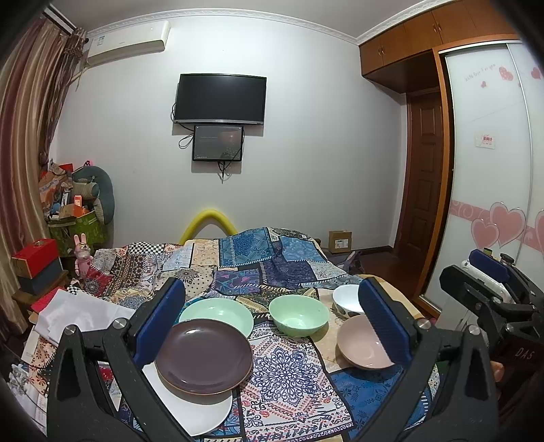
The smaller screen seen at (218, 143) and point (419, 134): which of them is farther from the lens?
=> Point (419, 134), I'd say.
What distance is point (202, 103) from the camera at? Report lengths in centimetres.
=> Maybe 139.7 centimetres.
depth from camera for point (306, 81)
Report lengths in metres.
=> Looks like 1.617 metres.
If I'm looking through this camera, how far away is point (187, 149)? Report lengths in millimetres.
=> 1525 millimetres from the camera.
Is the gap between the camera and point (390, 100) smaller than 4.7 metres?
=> Yes
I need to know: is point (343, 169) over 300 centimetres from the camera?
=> No
